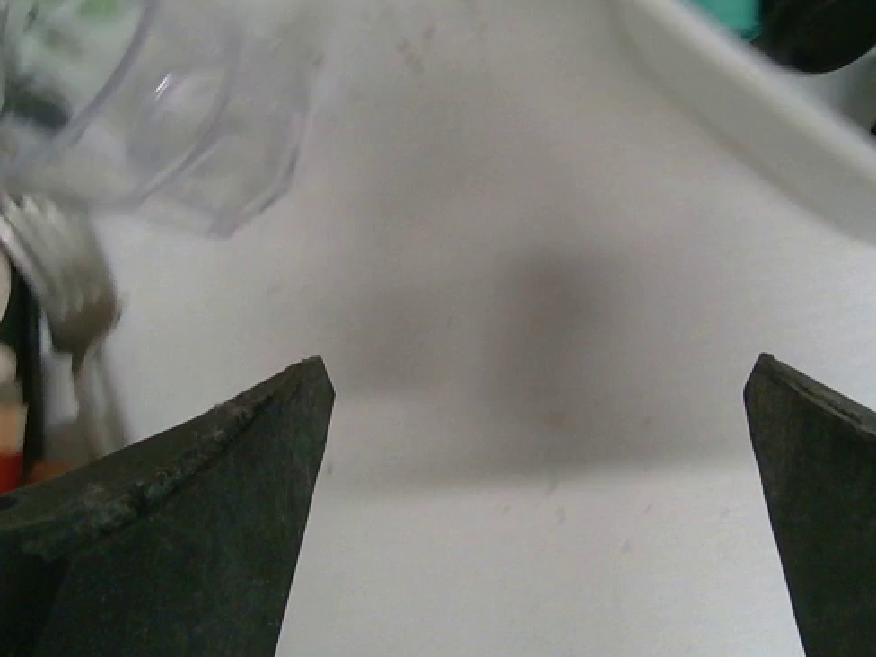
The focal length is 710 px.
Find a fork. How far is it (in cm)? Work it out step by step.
Position in the image: (49, 241)
Edges: (48, 328), (117, 297)
Span in the image = √((117 - 48)² + (328 - 297)²) = 76 px
Real span ≈ 2.5 cm
Depth = focal length · real span / span in the image = 710 · 2.5 / 76 = 23.4 cm
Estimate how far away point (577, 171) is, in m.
0.21
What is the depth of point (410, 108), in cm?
22.7
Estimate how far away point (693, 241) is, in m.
0.20
